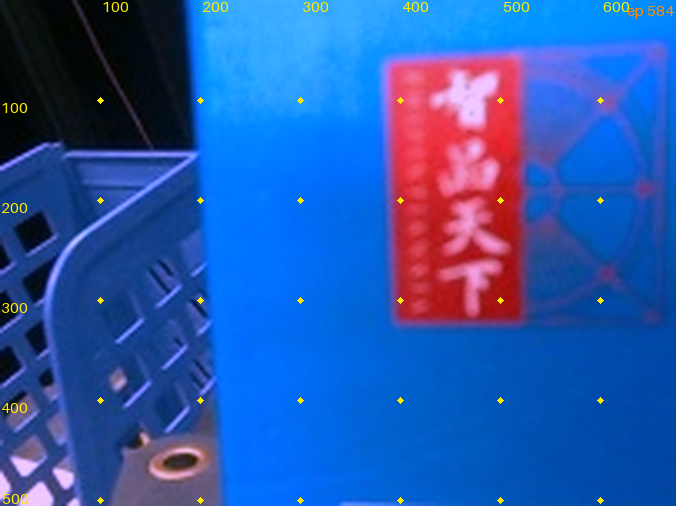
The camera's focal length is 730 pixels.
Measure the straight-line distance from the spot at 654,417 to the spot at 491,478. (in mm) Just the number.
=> 13
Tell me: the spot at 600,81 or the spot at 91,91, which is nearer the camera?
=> spot at 600,81
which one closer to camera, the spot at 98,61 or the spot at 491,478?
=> spot at 491,478
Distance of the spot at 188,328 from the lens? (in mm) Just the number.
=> 235
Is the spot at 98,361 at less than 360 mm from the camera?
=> yes
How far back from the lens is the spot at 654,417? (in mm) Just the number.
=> 50
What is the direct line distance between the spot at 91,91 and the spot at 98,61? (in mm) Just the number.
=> 64
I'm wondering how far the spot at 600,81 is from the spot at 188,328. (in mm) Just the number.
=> 201
